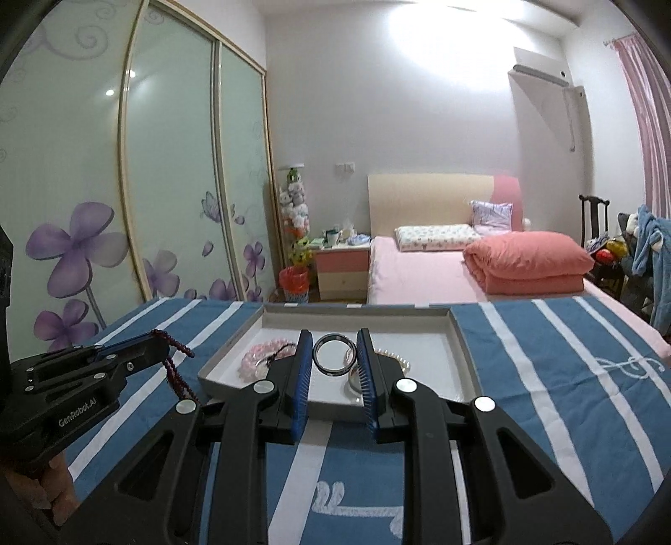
Q: Checking: how far is the dark red beads seen at (172, 371) from my camera right now? A rough figure will do. Reply in plain English.
A: Looks like 174 mm.
Q: What's the range from the camera to the point at (178, 305)? A rough figure will do. Reply in plain English.
A: It's 558 mm away.
Q: How far off is the point at (369, 141) from the dark red beads seen at (172, 371)? A rough figure will do. Reply in plain English.
A: It comes to 2315 mm.
Q: what depth is the point at (517, 91) at
A rough figure will do. Reply in plain English.
A: 1605 mm from the camera.
Q: I'd like the distance from the camera to the point at (131, 399). A rough figure will do. Reply in plain English.
A: Approximately 249 mm.
Q: Quick one: depth of the point at (355, 300)? A rough figure will do. Reply in plain English.
A: Close to 2157 mm.
Q: Which one's further back, the point at (232, 423) or the point at (477, 206)? Reply in plain English.
A: I think the point at (477, 206).
